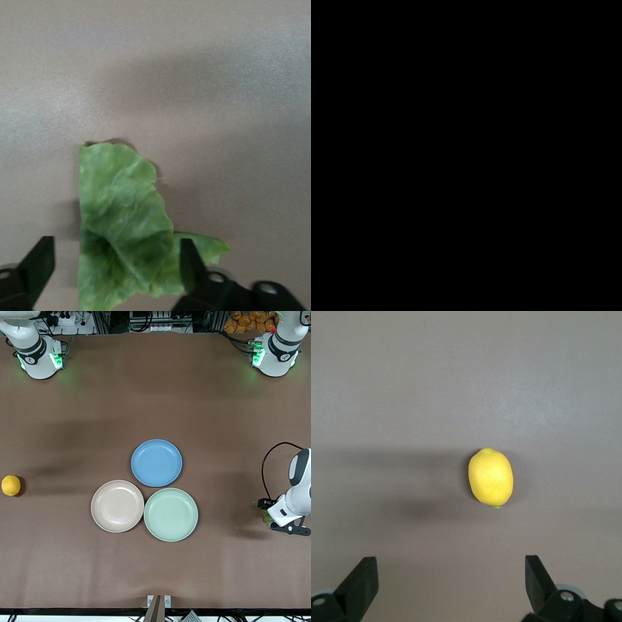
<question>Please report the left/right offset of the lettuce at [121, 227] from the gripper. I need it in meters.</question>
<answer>0.003 m right</answer>
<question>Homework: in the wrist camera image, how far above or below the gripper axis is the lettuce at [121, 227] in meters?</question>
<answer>0.019 m up</answer>
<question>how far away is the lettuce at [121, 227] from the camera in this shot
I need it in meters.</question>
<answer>0.160 m</answer>
